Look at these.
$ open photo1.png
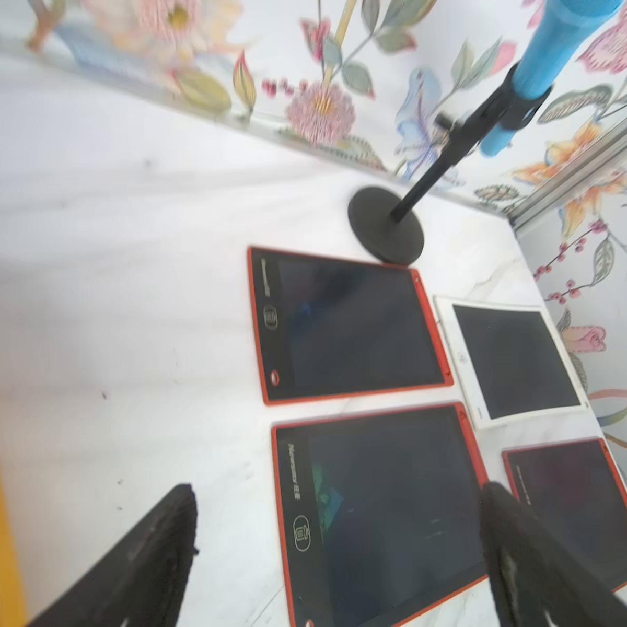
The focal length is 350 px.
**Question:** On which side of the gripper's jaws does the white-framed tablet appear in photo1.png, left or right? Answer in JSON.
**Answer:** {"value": "right"}

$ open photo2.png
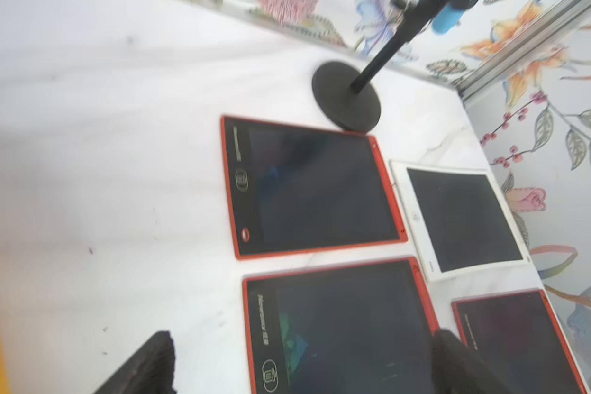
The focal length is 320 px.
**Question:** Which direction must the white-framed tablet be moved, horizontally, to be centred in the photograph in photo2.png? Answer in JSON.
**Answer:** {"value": "left"}

